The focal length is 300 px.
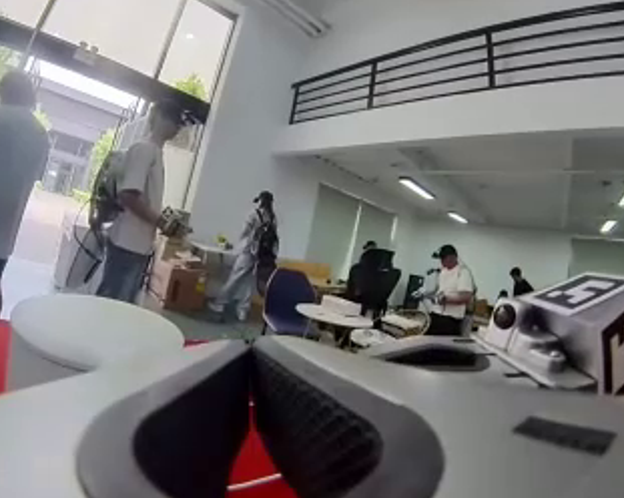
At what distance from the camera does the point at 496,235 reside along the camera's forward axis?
5703 mm

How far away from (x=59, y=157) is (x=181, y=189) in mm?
1448

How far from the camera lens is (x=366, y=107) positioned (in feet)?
10.79

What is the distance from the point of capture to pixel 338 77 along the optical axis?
3564 millimetres

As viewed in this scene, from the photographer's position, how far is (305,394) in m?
0.09

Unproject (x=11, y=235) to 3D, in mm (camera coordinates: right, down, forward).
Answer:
(-1275, 2, 903)

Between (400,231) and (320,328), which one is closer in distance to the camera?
(320,328)

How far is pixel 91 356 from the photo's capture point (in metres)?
0.12

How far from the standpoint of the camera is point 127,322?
176 mm

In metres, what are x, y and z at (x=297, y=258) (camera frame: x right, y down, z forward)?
(-0.209, 0.142, 4.707)

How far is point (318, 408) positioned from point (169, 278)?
2.76 m

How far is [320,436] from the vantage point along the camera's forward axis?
0.271ft

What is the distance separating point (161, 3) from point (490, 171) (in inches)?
176.35

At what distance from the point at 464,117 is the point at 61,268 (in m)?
3.62

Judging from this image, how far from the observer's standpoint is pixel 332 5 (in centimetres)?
364.7

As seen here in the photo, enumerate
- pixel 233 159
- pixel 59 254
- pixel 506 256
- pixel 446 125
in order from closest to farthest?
pixel 59 254 < pixel 446 125 < pixel 233 159 < pixel 506 256

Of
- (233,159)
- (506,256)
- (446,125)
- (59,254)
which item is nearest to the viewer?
(59,254)

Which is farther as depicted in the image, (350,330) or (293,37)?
(293,37)

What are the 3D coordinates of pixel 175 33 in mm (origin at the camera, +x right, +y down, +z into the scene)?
(-1524, -2556, 2738)

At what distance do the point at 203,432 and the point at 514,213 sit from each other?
20.240ft

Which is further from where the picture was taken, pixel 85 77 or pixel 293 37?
pixel 293 37

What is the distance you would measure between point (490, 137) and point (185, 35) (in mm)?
3451

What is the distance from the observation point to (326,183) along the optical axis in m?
4.80
